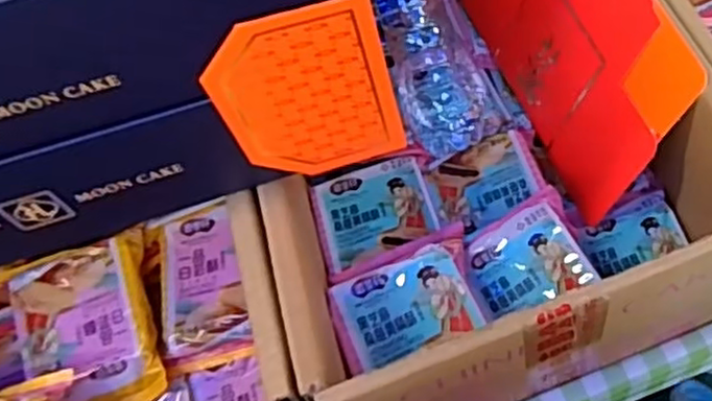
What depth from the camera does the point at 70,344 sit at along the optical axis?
53.1cm

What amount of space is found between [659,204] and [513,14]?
0.194m

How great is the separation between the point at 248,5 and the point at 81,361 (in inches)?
12.13

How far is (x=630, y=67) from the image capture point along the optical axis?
1.458 feet

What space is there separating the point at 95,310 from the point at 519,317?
1.016 feet

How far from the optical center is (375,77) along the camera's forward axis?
1.191ft

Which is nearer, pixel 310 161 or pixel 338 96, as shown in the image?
pixel 338 96

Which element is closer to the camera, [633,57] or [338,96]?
[338,96]

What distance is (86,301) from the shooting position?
53.9 centimetres

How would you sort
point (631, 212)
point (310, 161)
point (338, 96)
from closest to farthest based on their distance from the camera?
point (338, 96) → point (310, 161) → point (631, 212)

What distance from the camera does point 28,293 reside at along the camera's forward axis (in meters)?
0.550

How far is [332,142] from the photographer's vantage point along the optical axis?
1.302 feet

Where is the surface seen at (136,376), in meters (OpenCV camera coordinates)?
(-0.136, 0.113, 0.523)

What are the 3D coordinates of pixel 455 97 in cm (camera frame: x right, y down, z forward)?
(7.9, -8.0, 55.1)

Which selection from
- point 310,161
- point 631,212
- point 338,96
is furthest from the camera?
point 631,212

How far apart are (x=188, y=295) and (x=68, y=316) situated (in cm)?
7.5

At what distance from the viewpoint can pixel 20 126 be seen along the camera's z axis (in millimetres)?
350

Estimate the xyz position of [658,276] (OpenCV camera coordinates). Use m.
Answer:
(0.155, 0.039, 0.350)

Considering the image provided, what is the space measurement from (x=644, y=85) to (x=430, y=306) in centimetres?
19.6

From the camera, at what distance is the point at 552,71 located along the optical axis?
0.525 metres

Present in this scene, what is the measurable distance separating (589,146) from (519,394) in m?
0.177

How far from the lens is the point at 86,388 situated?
522 millimetres
